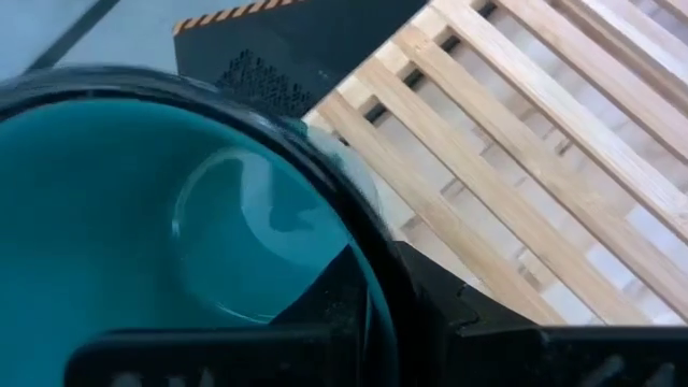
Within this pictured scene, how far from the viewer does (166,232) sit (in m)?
0.14

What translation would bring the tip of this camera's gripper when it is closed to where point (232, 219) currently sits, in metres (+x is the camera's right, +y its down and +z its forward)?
(-0.058, -0.009, 0.034)

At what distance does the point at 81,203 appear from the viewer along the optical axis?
0.366ft

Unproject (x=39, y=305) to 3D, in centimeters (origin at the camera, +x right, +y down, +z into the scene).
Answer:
(-9.7, 3.5, 10.8)

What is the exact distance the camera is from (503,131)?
0.607ft

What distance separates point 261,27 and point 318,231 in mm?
619

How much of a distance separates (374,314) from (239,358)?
41 mm

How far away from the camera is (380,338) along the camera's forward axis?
2.88 inches

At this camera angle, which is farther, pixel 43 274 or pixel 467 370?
pixel 43 274

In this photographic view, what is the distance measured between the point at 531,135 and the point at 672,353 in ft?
0.54

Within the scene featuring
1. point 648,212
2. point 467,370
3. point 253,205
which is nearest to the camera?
point 467,370

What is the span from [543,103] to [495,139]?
33 millimetres

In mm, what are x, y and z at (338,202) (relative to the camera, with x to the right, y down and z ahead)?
(-2, 1, 71)

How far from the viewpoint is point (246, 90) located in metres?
0.62

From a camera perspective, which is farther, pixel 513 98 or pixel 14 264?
pixel 513 98

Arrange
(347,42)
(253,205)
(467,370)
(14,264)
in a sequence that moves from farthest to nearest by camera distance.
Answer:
(347,42) > (253,205) > (14,264) > (467,370)

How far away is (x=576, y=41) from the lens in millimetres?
189

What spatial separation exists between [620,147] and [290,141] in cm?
18.5

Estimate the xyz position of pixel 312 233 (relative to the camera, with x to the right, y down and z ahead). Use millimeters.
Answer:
(-14, 15, 139)

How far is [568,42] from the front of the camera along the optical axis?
18.9 cm

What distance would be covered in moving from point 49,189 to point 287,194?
0.243ft

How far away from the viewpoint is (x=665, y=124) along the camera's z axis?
6.96 inches

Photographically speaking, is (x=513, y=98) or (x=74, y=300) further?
(x=513, y=98)

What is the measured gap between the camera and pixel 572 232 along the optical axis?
0.571ft

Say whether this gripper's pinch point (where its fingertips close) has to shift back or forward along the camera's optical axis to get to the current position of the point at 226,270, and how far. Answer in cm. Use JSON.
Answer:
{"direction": "forward", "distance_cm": 3.6}

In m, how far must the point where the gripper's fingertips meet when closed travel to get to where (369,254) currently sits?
0.04

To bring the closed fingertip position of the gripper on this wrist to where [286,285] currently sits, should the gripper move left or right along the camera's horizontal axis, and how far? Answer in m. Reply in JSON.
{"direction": "left", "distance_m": 0.035}
